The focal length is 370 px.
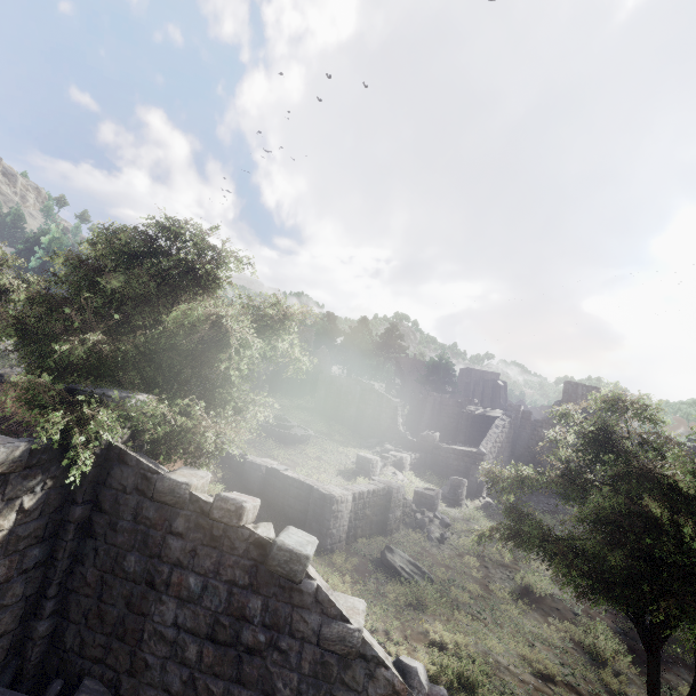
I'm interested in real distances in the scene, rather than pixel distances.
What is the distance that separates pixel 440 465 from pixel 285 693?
29.8 metres

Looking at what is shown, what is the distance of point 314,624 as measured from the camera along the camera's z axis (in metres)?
6.11

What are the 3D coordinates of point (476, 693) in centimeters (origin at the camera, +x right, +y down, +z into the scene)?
(354, 955, 1015)

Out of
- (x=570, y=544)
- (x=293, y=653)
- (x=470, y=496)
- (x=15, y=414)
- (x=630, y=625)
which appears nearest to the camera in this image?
(x=293, y=653)

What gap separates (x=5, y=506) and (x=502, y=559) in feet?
66.7

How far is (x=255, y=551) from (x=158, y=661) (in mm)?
2484

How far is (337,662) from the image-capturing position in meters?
5.98

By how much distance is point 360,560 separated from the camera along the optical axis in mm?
15884

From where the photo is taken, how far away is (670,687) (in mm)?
12961

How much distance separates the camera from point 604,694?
12.0 metres

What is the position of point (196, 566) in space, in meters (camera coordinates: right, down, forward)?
(-2.70, 3.90, 6.52)

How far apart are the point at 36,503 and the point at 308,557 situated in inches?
185

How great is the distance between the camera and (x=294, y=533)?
689 cm

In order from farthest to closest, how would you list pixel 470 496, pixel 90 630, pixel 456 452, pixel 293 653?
pixel 456 452, pixel 470 496, pixel 90 630, pixel 293 653

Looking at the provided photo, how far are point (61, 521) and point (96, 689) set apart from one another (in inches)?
114

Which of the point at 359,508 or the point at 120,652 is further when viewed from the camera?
the point at 359,508

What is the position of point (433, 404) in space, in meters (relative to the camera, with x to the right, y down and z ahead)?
(10.43, 6.91, 44.39)

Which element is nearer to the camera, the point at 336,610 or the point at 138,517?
the point at 336,610

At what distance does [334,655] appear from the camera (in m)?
6.00

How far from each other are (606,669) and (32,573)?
57.9ft

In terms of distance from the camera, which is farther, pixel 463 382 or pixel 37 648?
pixel 463 382

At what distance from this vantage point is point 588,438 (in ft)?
37.5

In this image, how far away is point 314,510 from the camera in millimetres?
16012
